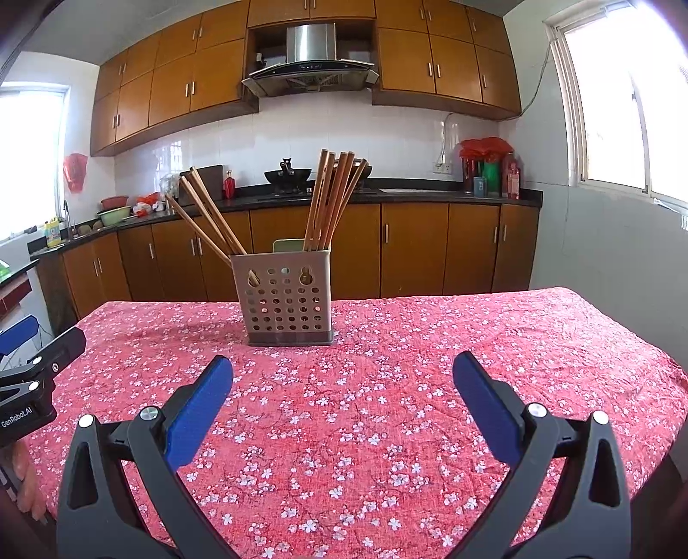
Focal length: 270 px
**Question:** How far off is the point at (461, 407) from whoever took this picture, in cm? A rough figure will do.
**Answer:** Roughly 25 centimeters

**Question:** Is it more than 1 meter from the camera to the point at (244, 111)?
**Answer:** Yes

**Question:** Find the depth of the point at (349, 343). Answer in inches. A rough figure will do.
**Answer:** Roughly 15 inches

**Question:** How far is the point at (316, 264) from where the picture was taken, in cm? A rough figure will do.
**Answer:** Roughly 33 centimeters

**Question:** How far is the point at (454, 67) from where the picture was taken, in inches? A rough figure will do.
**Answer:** Roughly 51 inches

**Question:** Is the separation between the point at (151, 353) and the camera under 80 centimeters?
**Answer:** Yes

